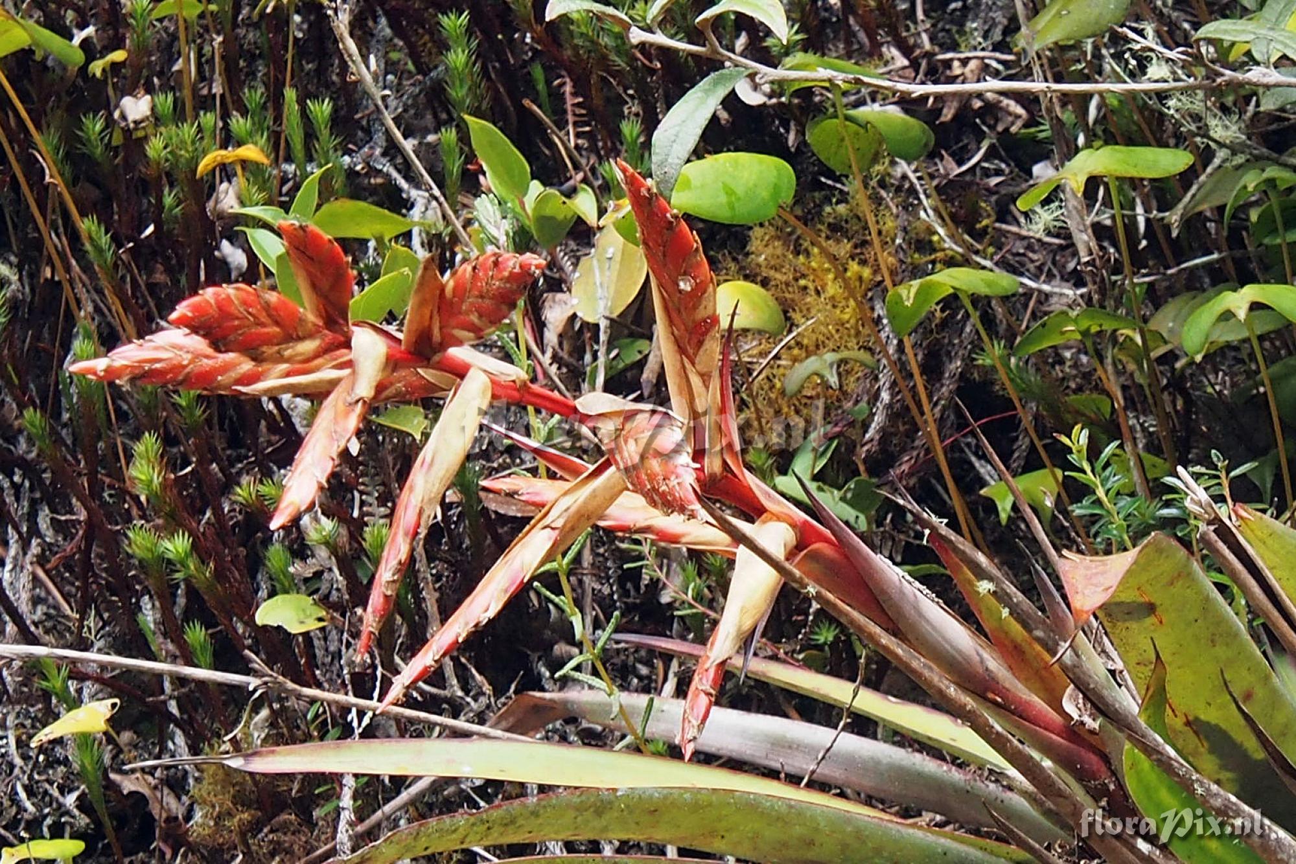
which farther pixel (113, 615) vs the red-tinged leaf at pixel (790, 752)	pixel (113, 615)
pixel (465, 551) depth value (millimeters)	834
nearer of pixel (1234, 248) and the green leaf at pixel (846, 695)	green leaf at pixel (846, 695)
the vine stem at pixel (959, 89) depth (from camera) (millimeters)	645
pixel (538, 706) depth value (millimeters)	663
